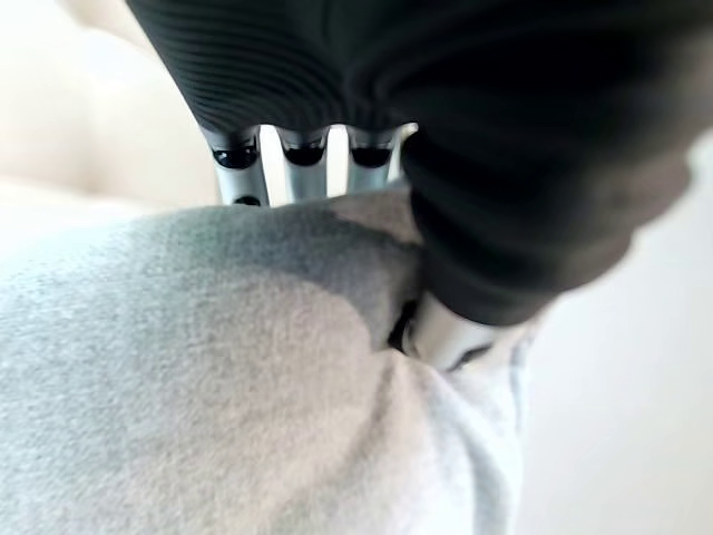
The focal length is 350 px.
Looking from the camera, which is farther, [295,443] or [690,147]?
[295,443]

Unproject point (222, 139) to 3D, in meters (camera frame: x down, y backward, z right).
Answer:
(-0.050, -0.117, -0.048)

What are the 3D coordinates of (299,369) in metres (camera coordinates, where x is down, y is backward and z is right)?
(0.024, -0.102, -0.019)

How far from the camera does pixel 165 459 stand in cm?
9.4

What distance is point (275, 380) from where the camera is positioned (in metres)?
0.101

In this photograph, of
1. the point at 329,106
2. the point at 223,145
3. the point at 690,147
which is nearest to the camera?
the point at 690,147

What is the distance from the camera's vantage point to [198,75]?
8.2 centimetres

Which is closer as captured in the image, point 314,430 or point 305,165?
point 314,430

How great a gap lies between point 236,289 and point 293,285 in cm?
1.7

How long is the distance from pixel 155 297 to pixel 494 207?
0.098m

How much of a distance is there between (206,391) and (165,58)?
8.5 centimetres

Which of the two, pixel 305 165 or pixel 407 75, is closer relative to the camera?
pixel 407 75

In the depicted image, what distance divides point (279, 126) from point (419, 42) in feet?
0.183

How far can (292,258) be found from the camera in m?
0.106

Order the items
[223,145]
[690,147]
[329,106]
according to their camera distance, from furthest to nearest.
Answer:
[223,145] > [329,106] > [690,147]

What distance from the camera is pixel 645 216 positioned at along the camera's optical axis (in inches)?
2.51

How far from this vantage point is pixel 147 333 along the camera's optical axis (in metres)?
0.103

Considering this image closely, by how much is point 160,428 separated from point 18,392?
3.7 cm

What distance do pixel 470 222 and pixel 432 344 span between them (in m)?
0.042

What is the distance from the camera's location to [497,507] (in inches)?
4.31

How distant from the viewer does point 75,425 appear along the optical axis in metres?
0.092

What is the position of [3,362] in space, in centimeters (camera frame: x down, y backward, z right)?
(2.0, -9.1, -9.5)

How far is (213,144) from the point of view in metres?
0.122
